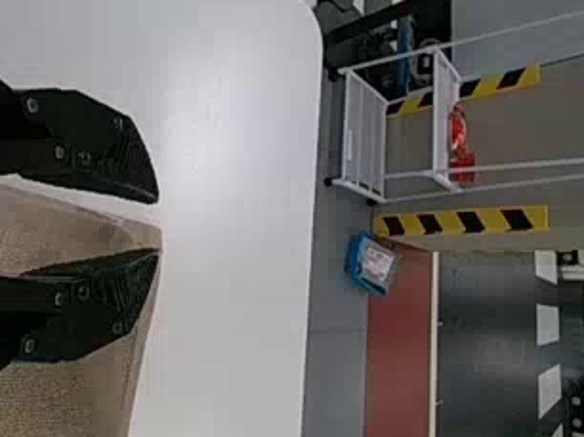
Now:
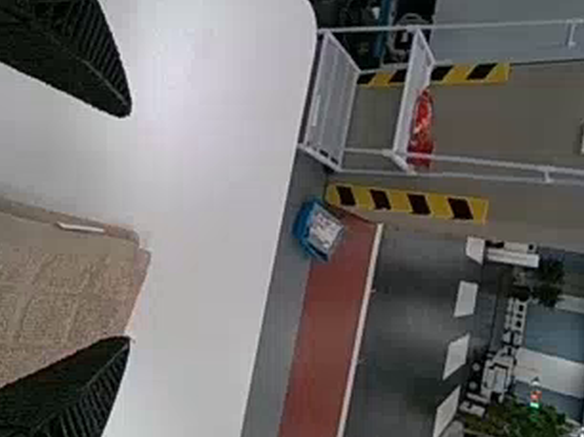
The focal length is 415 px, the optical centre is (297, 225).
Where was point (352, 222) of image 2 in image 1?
[405, 252]
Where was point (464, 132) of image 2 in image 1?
[506, 141]
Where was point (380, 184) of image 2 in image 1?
[427, 207]
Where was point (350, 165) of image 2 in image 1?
[392, 193]
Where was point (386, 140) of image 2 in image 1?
[425, 161]
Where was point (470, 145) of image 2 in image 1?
[515, 153]
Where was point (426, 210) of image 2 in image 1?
[480, 227]
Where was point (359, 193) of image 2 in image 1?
[407, 220]
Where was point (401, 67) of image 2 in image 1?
[428, 90]
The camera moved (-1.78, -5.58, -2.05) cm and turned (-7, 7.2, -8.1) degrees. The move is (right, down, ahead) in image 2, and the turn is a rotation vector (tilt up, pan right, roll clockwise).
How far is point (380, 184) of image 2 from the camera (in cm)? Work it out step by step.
In image 1: (427, 207)
Lens distortion: small
Corrected for the turn = (427, 207) rotated by (7, -7.2, 8.1) degrees = (377, 172)
Parallax in y = 172 - 184 = -12 px
Pixels from centre = 172 - 225 = -53 px
Depth = (focal length · move down - pixels from centre · move ahead) / parallax = (415 · (-5.58) - (-53) · (-2.05)) / (-12) = (-2315.7 - 108.65) / (-12) = -2424.35 / (-12) = 202.0 cm
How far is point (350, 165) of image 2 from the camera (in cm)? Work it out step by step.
In image 1: (392, 193)
Lens distortion: small
Corrected for the turn = (392, 193) rotated by (7, -7.2, 8.1) degrees = (347, 153)
Parallax in y = 153 - 165 = -12 px
Pixels from centre = 153 - 225 = -72 px
Depth = (focal length · move down - pixels from centre · move ahead) / parallax = (415 · (-5.58) - (-72) · (-2.05)) / (-12) = (-2315.7 - 147.6) / (-12) = -2463.3 / (-12) = 205.3 cm
